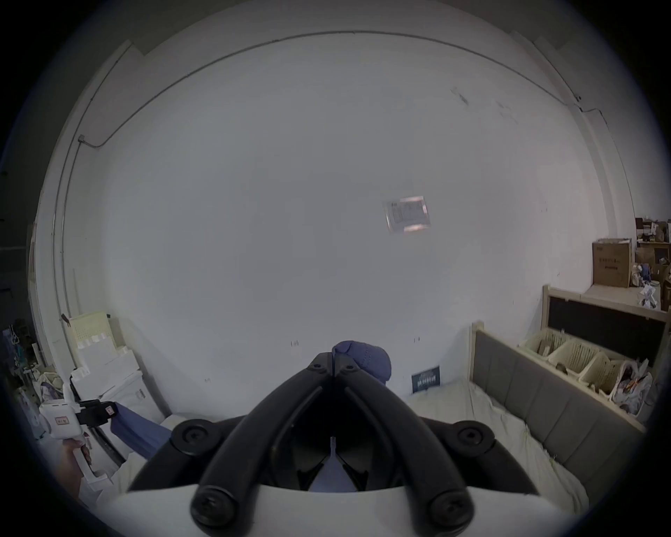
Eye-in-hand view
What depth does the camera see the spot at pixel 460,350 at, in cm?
The spot at pixel 460,350 sits about 94.3 cm away.

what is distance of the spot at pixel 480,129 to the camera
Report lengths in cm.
88.5 cm.

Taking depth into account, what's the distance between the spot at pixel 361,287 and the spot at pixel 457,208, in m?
I'd say 0.669 m.

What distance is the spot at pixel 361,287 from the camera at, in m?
The spot at pixel 361,287 sits about 0.914 m away.

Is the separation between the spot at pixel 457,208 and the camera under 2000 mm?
Yes

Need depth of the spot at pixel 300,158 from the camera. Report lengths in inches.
Its depth is about 34.4 in.

